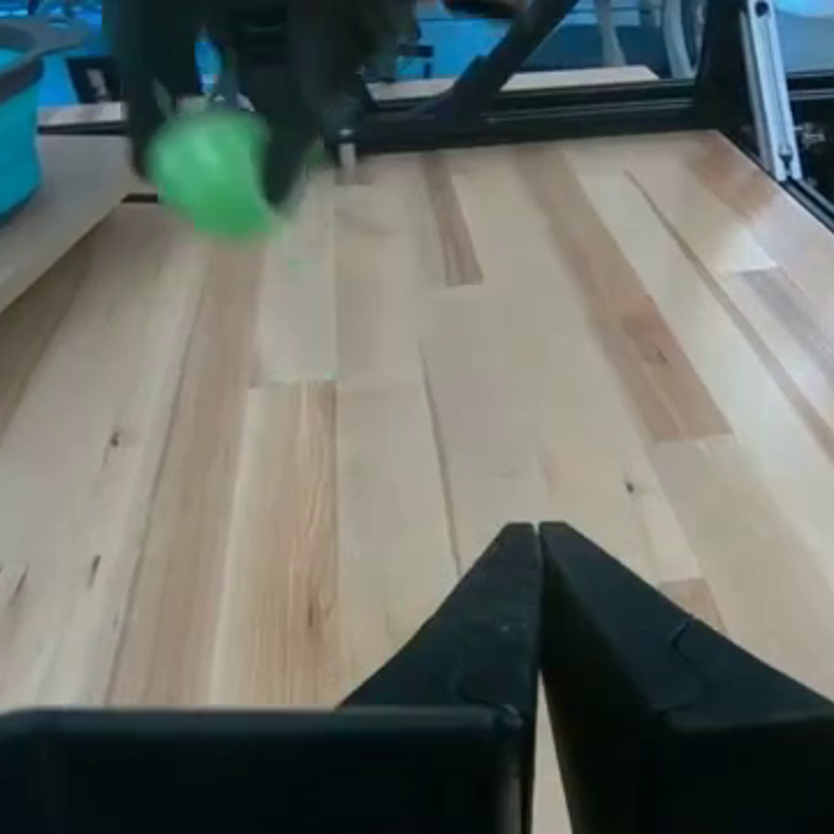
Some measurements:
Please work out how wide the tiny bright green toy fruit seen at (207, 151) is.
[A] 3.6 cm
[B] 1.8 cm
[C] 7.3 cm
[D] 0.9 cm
[A]
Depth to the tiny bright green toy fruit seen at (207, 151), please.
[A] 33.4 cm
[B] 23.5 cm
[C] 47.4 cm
[B]
